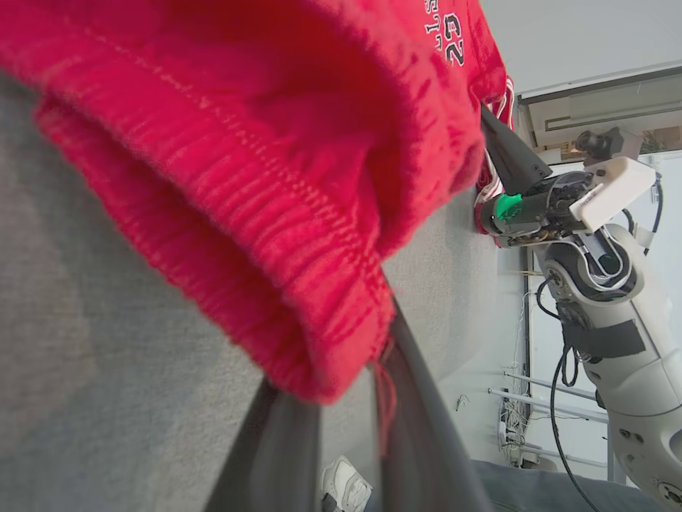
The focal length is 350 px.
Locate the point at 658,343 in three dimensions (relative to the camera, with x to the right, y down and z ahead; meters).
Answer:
(0.257, 0.071, 0.277)

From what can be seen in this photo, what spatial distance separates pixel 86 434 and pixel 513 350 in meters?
2.790

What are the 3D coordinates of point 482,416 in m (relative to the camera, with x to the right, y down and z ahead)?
(0.748, 0.846, 1.852)

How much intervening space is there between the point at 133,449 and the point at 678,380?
0.387m

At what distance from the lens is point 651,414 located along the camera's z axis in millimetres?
292

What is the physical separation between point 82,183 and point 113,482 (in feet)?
0.260

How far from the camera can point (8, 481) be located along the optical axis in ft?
0.228

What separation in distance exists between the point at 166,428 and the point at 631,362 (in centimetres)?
35.1

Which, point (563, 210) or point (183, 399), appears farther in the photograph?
point (563, 210)

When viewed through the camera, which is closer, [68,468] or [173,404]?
[68,468]

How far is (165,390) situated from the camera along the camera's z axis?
0.099 metres

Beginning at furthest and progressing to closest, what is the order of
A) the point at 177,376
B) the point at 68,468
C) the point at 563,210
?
the point at 563,210 > the point at 177,376 > the point at 68,468

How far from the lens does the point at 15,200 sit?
0.212 feet

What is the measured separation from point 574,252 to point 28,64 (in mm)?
324

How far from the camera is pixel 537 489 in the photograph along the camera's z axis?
0.692 metres

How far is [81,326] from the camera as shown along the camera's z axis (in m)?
0.078

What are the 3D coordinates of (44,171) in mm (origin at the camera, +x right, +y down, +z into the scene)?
(-62, -18, 68)

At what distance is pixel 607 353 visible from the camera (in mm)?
294

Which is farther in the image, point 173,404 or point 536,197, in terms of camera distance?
point 536,197

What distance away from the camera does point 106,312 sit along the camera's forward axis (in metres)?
0.082

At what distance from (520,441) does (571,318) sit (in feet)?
8.329

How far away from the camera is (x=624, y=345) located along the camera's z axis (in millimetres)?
285

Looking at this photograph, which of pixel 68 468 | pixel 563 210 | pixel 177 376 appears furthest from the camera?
pixel 563 210
